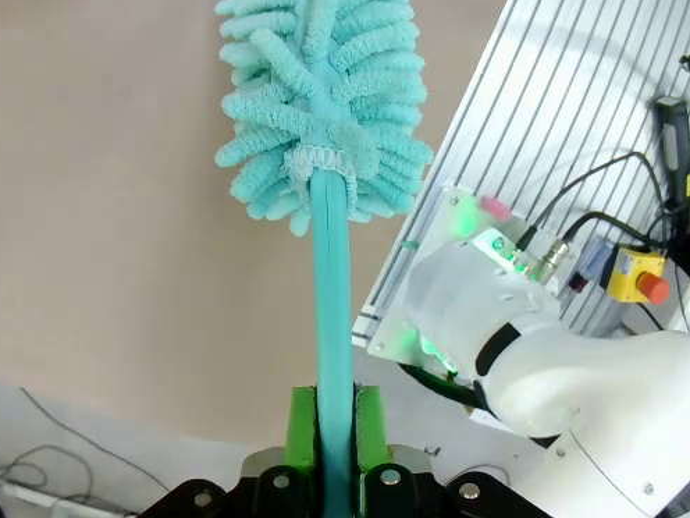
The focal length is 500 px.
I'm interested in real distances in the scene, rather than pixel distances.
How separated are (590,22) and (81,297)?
0.663 meters

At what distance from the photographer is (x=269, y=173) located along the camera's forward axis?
13.6 centimetres

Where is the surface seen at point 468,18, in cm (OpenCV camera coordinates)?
(10.6, -20.3, 38.7)

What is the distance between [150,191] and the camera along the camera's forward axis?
1.259 ft

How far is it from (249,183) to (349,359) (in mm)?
55

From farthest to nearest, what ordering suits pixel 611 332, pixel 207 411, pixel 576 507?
pixel 611 332 > pixel 207 411 > pixel 576 507

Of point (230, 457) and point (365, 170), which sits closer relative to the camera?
point (365, 170)

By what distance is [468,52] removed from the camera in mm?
399

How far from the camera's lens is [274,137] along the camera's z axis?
0.429 ft

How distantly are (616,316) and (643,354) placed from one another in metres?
0.460

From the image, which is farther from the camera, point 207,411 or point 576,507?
point 207,411

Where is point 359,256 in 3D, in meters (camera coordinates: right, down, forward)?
(0.013, -0.002, 0.449)

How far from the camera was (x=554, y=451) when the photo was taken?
1.166ft

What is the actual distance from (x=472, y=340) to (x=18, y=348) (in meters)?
0.448

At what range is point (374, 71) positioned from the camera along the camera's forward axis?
0.443 feet

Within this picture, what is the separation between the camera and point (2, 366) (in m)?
0.407

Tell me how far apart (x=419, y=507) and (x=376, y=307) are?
54.5cm

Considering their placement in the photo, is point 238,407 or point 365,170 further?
point 238,407

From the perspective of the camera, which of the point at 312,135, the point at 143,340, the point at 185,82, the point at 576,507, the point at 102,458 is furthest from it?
the point at 102,458

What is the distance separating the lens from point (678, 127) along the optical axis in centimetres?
59.7

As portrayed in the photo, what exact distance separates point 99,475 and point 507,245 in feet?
5.382

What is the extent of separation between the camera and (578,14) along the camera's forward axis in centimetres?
54.6

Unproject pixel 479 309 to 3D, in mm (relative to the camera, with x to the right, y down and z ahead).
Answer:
(141, 52, 515)
